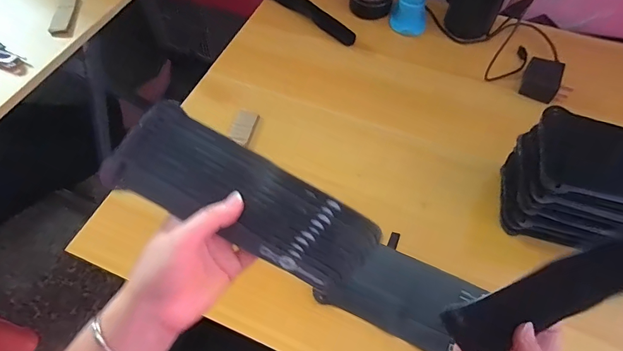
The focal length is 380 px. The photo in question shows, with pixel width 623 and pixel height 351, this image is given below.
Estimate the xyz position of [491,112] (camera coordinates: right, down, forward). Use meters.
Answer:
(0.257, -0.091, 0.557)

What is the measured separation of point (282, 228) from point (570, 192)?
27.7 cm

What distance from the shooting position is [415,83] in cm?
61.1

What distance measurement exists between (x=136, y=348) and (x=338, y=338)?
0.620ft

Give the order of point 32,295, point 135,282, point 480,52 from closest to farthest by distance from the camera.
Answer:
point 135,282 → point 480,52 → point 32,295

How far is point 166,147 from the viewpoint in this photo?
0.945 ft

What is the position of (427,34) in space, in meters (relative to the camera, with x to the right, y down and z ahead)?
(0.193, -0.236, 0.648)

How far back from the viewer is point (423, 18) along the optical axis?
645mm

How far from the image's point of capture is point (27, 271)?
2.950ft

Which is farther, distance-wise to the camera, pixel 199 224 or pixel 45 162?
pixel 45 162

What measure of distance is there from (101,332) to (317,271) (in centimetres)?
15.8

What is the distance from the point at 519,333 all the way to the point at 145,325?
0.268 metres

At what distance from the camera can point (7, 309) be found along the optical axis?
87.9 centimetres

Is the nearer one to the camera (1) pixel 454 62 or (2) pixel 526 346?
(2) pixel 526 346

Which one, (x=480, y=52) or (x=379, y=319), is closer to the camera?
(x=379, y=319)

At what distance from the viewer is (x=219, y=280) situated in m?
0.300

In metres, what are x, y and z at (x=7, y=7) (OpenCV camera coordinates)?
(-0.565, -0.311, 0.689)

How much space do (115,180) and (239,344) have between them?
0.788 feet

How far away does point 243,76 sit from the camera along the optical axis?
0.583 m

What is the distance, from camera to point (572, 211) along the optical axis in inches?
14.47

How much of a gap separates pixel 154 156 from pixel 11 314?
36.11 inches

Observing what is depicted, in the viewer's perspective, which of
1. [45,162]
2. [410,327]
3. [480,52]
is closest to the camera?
[410,327]

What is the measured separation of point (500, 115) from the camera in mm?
550
